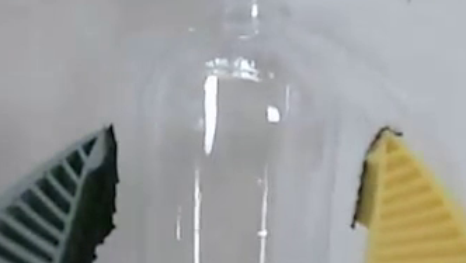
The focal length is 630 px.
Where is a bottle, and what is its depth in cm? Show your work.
Pixel: (236, 113)
Edge pixels: (148, 170), (331, 170)
Size in the image = 331 - 148 = 183 px
Physical size ~ 4.5 cm
Distance from the camera = focal length * physical size / size in the image = 630 * 4.5 / 183 = 15.5 cm
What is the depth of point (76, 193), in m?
0.11
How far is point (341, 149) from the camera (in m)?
0.15
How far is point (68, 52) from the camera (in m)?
0.15
